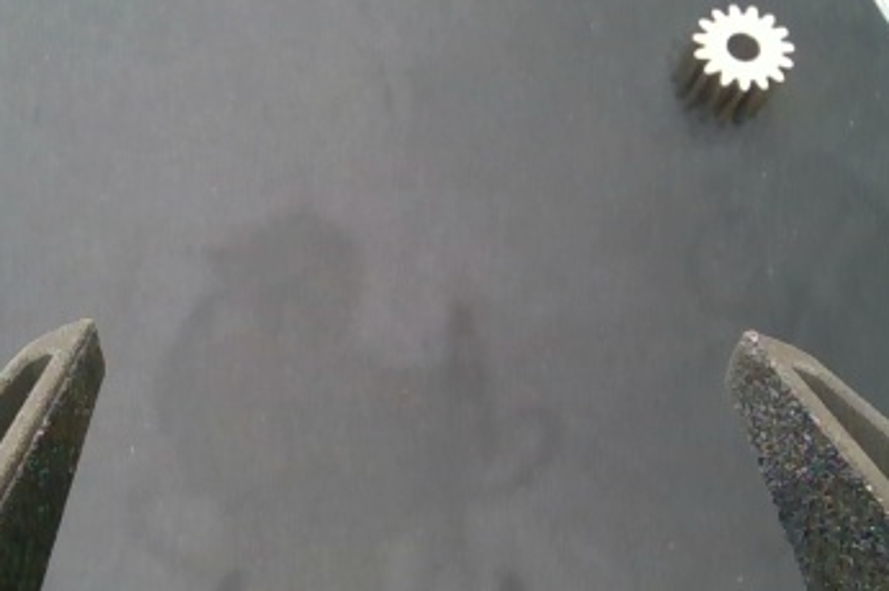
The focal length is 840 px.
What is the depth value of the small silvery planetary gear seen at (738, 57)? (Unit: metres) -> 0.364 m
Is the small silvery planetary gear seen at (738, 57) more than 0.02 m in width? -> yep
